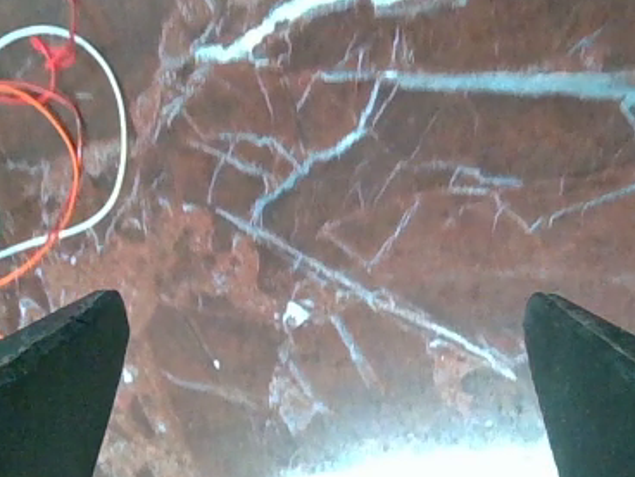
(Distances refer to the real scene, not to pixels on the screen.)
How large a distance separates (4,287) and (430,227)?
0.243m

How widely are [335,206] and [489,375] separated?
8.6 centimetres

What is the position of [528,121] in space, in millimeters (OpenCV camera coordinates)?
(71, -39, 225)

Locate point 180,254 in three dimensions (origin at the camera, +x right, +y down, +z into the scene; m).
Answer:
(-0.062, 0.007, 0.306)

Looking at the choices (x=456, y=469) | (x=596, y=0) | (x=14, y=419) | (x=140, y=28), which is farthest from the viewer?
(x=140, y=28)

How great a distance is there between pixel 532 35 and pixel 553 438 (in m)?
0.150

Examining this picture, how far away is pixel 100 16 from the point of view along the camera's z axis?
0.296 m

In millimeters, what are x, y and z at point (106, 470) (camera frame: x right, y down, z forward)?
(-112, 123, 363)

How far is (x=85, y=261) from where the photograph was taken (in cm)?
33.5

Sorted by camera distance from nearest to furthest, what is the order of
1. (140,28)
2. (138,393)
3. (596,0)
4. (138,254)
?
(596,0) → (140,28) → (138,254) → (138,393)

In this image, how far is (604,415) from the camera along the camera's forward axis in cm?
9.0

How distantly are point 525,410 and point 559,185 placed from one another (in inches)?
4.87

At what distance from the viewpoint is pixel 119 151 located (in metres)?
0.309

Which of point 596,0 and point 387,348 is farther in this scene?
point 387,348

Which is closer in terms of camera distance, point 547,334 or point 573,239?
point 547,334

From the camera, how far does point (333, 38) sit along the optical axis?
25.0 cm

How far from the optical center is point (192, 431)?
328 mm

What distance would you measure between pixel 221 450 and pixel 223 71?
0.174m

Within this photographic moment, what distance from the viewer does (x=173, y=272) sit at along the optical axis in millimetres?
311

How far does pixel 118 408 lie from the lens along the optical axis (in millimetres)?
348

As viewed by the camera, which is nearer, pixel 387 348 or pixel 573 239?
pixel 573 239

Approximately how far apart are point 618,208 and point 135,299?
21.7 centimetres

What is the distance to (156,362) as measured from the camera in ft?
1.079
